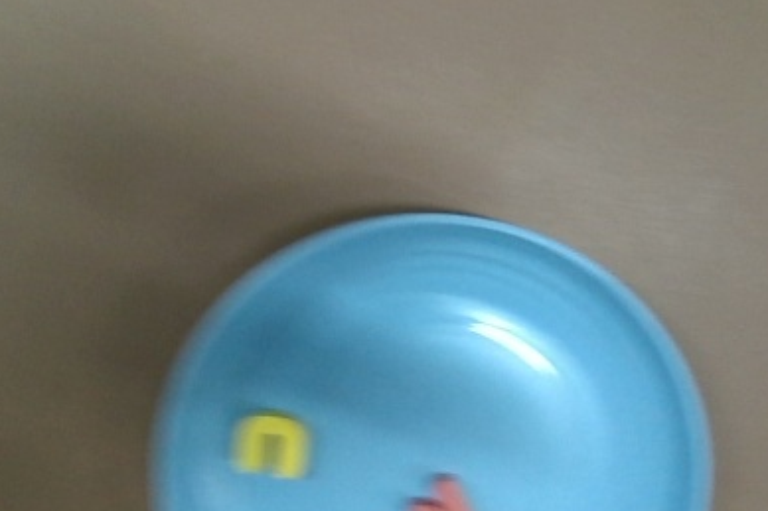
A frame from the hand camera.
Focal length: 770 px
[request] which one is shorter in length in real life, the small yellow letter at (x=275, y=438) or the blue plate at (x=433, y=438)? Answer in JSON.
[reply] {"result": "small yellow letter"}
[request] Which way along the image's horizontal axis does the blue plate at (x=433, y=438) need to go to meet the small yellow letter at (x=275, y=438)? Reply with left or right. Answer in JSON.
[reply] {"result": "left"}
